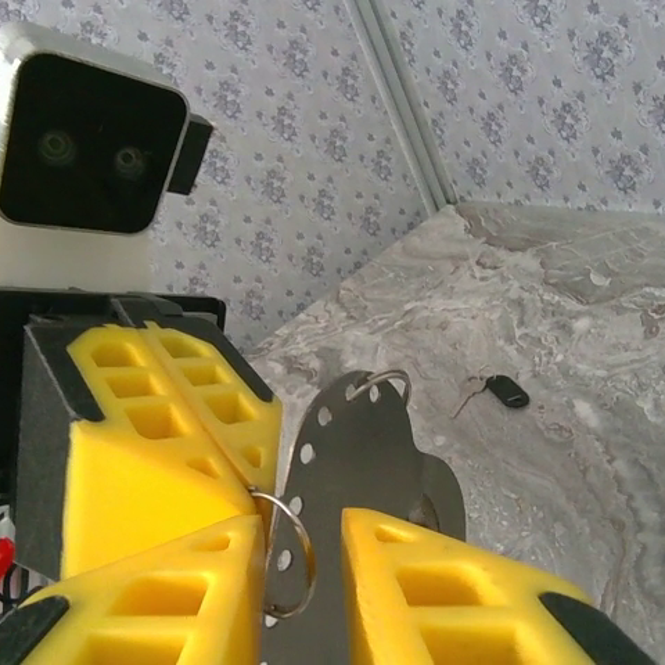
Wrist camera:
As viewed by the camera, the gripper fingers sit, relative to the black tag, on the left.
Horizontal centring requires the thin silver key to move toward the left.
